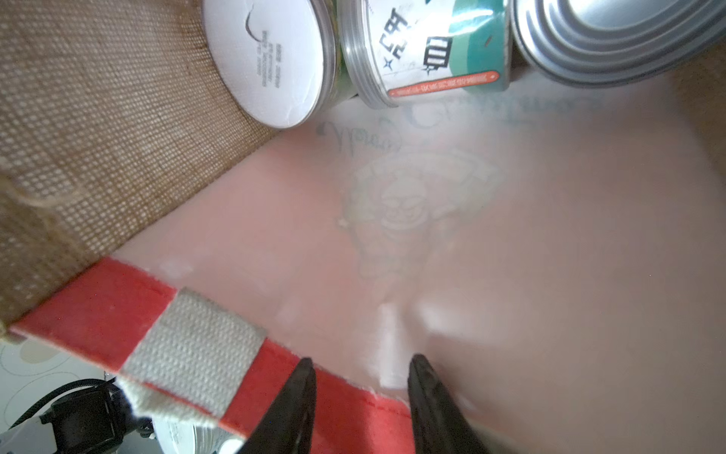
the white-lidded jar at column 270, row 58 depth from viewpoint ... 13 centimetres
spatial distance the bare metal tin at column 613, row 35 to the white-lidded jar at column 270, row 58 ... 14 centimetres
the labelled tin at column 432, row 47 distance to camera ... 11 centimetres
